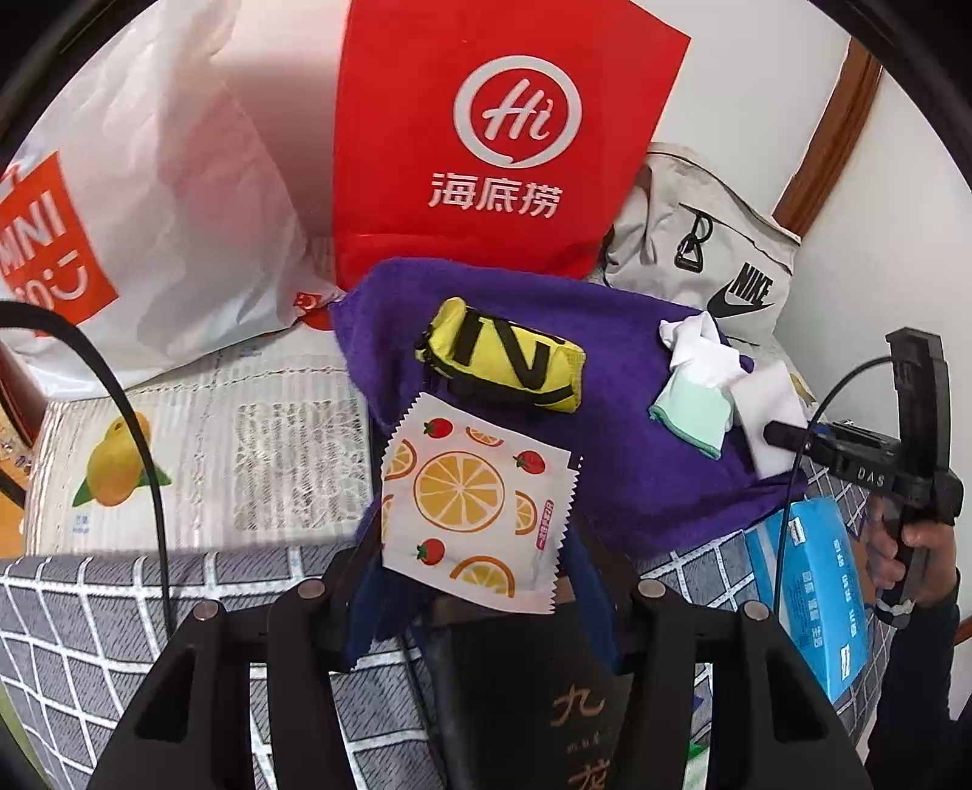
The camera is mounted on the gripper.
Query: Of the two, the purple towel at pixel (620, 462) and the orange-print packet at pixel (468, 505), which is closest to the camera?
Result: The orange-print packet.
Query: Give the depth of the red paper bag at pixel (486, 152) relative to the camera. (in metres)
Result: 0.198 m.
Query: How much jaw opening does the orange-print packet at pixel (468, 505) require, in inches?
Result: 2.3 in.
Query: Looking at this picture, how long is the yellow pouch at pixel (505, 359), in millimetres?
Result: 104 mm.
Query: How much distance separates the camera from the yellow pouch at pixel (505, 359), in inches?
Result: 9.0 in.
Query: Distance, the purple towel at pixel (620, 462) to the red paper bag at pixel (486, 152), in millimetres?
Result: 221 mm.
